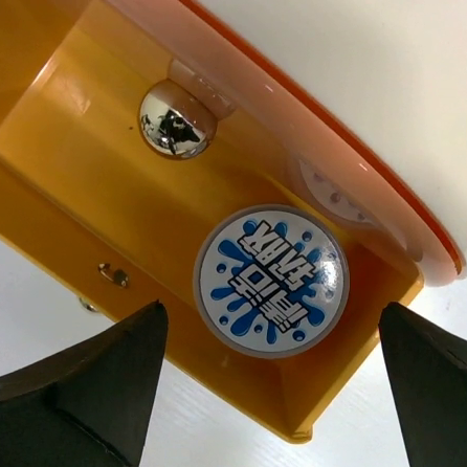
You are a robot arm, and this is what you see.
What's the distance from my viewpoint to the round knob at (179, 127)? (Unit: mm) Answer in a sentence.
The range from the camera to the round knob at (179, 127) is 115 mm.
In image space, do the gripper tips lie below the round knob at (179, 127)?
Yes.
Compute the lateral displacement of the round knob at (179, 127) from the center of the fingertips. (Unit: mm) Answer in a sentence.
For the fingers to line up with the round knob at (179, 127), the hand should shift 25 mm to the left.
